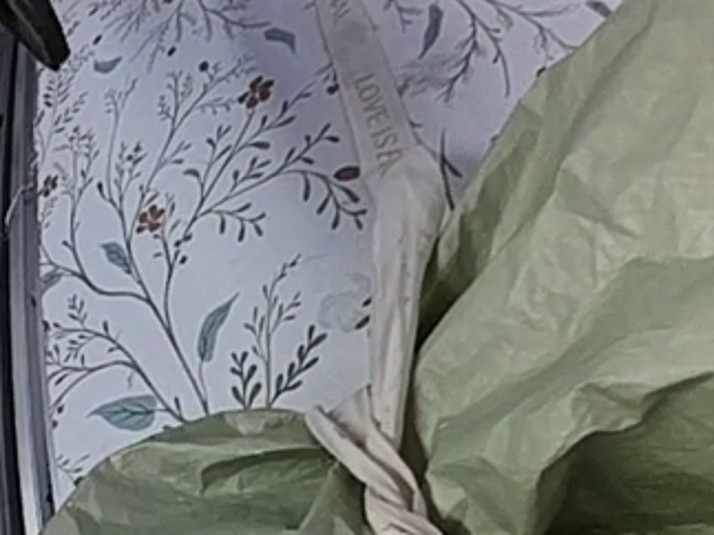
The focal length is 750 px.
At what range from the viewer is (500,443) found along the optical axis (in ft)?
0.439

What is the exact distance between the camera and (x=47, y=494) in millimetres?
266

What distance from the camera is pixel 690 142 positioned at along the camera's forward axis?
131mm

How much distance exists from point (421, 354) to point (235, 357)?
0.117m

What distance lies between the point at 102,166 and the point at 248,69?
89 mm

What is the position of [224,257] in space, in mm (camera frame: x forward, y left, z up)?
(293, 52, 4)

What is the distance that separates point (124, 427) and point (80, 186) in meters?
0.148

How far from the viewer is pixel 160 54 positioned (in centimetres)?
40.1

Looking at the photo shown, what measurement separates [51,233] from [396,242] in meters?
0.237

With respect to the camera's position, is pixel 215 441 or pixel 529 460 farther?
pixel 215 441

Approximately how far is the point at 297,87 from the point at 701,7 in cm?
21.5

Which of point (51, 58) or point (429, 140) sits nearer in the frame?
point (51, 58)

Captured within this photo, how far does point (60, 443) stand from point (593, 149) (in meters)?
0.230

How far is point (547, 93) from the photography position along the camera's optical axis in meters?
0.181

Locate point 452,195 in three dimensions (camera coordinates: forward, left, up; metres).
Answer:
(0.262, -0.033, 0.025)

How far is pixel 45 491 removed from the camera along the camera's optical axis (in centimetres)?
26.8

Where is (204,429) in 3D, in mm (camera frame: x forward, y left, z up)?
(181, 38, -40)

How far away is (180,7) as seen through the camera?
42.3cm

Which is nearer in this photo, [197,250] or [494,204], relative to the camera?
[494,204]

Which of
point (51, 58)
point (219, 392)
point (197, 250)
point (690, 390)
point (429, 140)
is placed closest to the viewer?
point (690, 390)

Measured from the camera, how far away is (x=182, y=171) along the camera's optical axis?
1.095 feet

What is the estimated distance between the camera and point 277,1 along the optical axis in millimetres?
381

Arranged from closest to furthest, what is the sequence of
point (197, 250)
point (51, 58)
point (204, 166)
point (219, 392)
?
point (51, 58) → point (219, 392) → point (197, 250) → point (204, 166)
